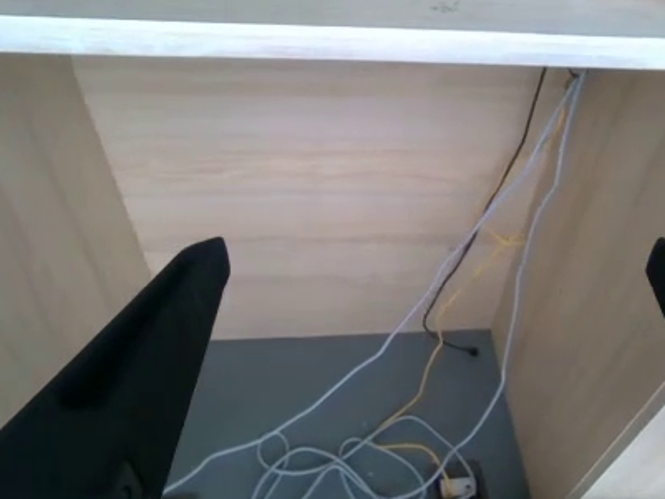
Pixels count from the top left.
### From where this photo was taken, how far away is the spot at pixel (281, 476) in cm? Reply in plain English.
The distance between the lens and the spot at pixel (281, 476) is 106.2 cm.

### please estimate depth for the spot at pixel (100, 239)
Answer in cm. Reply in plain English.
The estimated depth of the spot at pixel (100, 239) from the camera is 89.7 cm.

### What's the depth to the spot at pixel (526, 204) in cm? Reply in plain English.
The range from the camera to the spot at pixel (526, 204) is 97.0 cm.

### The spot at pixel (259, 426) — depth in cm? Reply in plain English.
Seen from the camera, the spot at pixel (259, 426) lies at a depth of 112.3 cm.

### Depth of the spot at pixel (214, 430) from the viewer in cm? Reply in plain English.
From the lens, the spot at pixel (214, 430) is about 112.4 cm away.

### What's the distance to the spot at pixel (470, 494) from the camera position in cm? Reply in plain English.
In camera coordinates, the spot at pixel (470, 494) has a depth of 101.3 cm.

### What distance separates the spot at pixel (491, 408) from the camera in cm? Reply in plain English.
The spot at pixel (491, 408) lies at roughly 112.2 cm from the camera.

